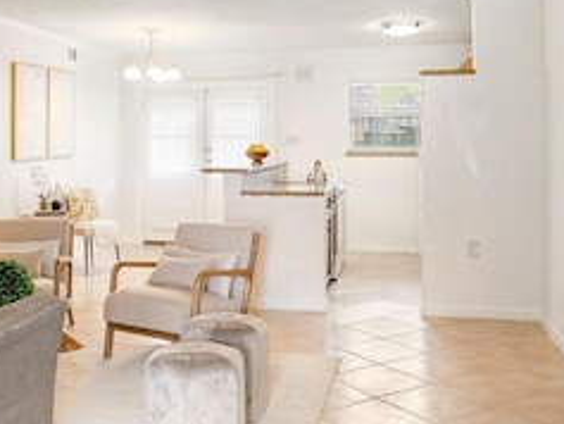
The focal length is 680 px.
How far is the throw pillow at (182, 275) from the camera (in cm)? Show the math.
Endpoints: (147, 283), (209, 259)
Real size ≈ 40.9 cm
Size in pixels = √((209 - 147)² + (283 - 259)²) = 66 px
Depth = focal length · real size / size in pixels = 680 · 40.9 / 66 = 421.4 cm
